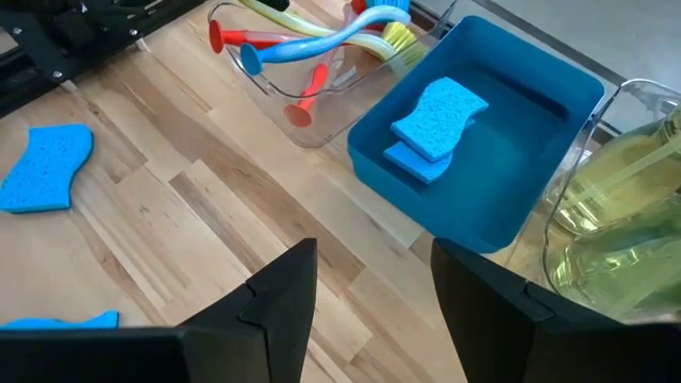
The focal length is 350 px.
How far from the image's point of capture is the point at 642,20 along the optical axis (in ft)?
5.650

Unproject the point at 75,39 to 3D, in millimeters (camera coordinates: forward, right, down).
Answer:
(425, -340, -188)

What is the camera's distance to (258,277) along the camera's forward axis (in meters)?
0.077

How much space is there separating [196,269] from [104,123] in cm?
23.1

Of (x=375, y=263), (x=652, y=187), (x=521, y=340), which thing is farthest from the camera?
(x=375, y=263)

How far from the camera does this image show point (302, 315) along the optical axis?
0.275 feet

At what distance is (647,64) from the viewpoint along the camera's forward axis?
5.238 feet

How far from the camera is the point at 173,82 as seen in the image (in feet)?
1.488

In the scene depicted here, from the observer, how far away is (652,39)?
1665 millimetres

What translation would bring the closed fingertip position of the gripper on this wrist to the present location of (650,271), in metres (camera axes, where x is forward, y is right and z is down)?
(0.134, 0.206, 0.039)

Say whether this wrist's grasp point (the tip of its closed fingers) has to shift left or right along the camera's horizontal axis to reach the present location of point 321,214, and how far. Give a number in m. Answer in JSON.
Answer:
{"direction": "left", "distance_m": 0.039}

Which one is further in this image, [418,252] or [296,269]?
[418,252]

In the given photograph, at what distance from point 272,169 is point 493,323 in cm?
35.7

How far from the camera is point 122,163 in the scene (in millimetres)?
401

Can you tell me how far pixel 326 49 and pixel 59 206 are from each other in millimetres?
335

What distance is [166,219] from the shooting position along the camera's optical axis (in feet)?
1.227

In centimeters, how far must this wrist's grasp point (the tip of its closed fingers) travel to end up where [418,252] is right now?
26.9

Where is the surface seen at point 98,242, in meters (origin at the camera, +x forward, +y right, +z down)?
(0.362, -0.264, 0.054)

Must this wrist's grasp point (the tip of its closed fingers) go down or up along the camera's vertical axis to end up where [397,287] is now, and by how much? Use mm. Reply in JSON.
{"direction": "down", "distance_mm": 80}

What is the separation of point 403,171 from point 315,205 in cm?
11.0

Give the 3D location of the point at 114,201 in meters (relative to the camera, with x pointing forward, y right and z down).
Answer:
(0.381, -0.260, 0.012)

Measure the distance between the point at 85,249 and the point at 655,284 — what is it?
0.507 meters

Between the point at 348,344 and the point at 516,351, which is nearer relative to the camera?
the point at 516,351

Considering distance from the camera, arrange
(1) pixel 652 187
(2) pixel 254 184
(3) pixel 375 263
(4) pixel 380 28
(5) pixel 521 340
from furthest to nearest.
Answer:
(4) pixel 380 28 → (2) pixel 254 184 → (3) pixel 375 263 → (1) pixel 652 187 → (5) pixel 521 340

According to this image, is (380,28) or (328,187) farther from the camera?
(380,28)

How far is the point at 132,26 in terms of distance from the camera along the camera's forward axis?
458mm

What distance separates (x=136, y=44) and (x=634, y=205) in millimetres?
605
